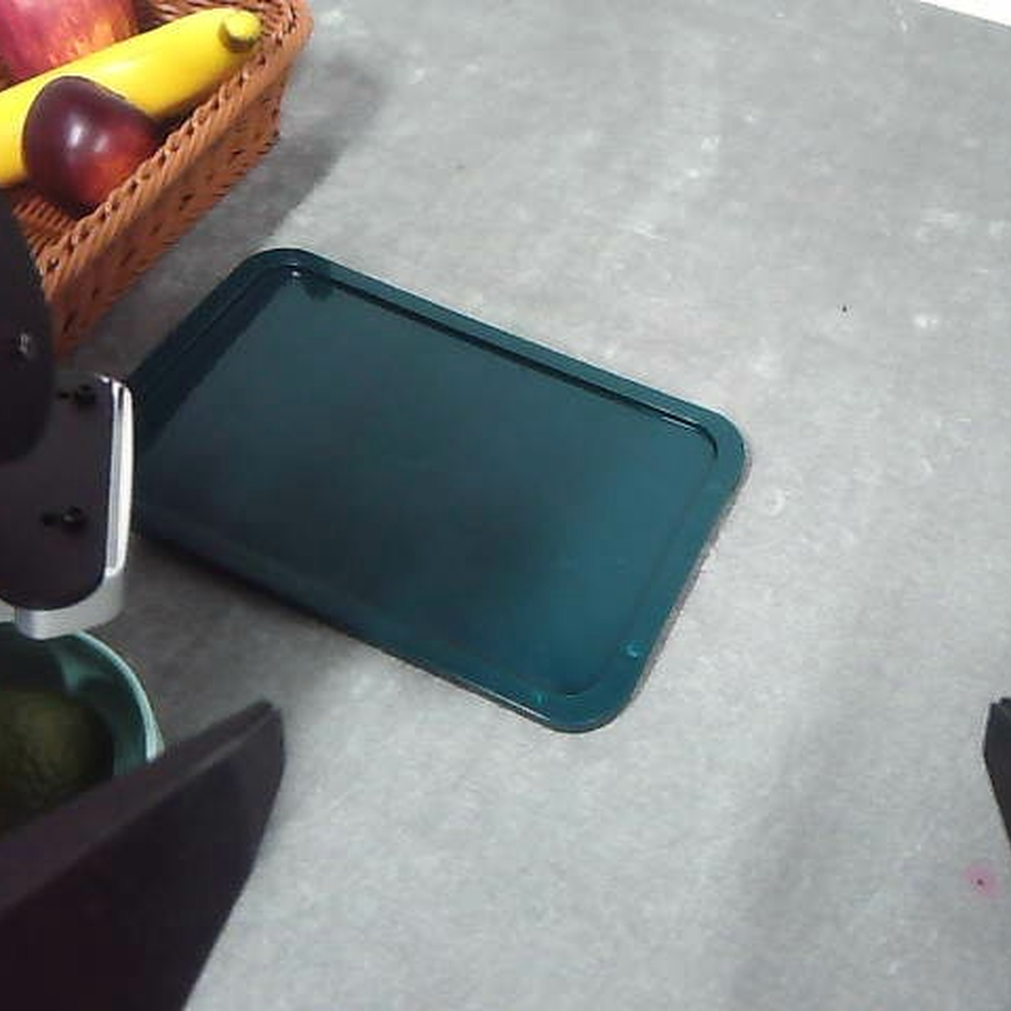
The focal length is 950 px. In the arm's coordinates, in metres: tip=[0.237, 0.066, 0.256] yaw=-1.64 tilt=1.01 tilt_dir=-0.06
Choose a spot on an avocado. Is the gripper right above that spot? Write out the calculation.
Avocado: pixel (17, 752)
Where the gripper would land: below the picture
Gap right in the picture ≈ -0.179 m
Gap up in the picture ≈ 0.056 m
Picture right, in the arm's axes = (cos(yaw), sin(yaw)) = (cos(-1.64), sin(-1.64)) = (-0.069, -0.998)
Picture up, in the arm's axes = (-sin(yaw), cos(yaw)) = (0.998, -0.069)
Move = gap right · picture right + gap up · picture up = -0.179 · (-0.069, -0.998) + 0.056 · (0.998, -0.069) = (0.068, 0.175) m
New position = tip + move = (0.237, 0.066) + (0.068, 0.175) = (0.305, 0.241) m
Length of the move = √(0.068² + 0.175²) = 0.188 m
Lined up (within 0.02 m)? 0.188 ≥ 0.02, so no
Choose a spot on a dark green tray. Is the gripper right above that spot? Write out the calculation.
Dark green tray: pixel (430, 485)
Where the gripper would land: below the picture
Gap right in the picture ≈ -0.090 m
Gap up in the picture ≈ 0.202 m
Picture right, in the arm's axes = (cos(yaw), sin(yaw)) = (cos(-1.64), sin(-1.64)) = (-0.069, -0.998)
Picture up, in the arm's axes = (-sin(yaw), cos(yaw)) = (0.998, -0.069)
Move = gap right · picture right + gap up · picture up = -0.090 · (-0.069, -0.998) + 0.202 · (0.998, -0.069) = (0.208, 0.076) m
New position = tip + move = (0.237, 0.066) + (0.208, 0.076) = (0.445, 0.142) m
Length of the move = √(0.208² + 0.076²) = 0.221 m
Lined up (within 0.02 m)? 0.221 ≥ 0.02, so no
